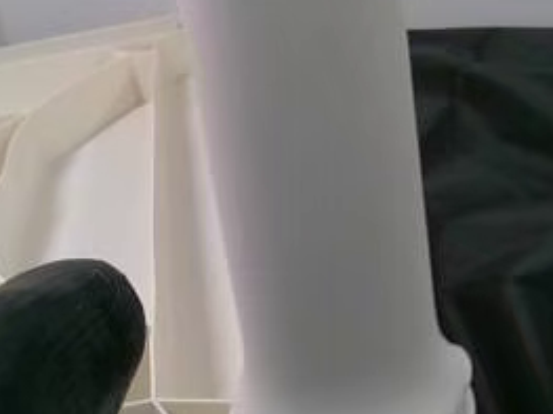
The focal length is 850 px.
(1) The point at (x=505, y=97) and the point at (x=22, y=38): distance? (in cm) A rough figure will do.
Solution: The distance is about 40 cm.
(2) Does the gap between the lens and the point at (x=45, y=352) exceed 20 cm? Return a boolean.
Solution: false
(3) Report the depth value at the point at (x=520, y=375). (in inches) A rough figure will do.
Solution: 11 in.
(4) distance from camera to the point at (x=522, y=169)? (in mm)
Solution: Its depth is about 407 mm.
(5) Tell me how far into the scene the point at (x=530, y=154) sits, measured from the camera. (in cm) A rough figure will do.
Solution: Depth: 42 cm.
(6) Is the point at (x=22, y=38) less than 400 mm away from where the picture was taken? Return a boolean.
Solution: false
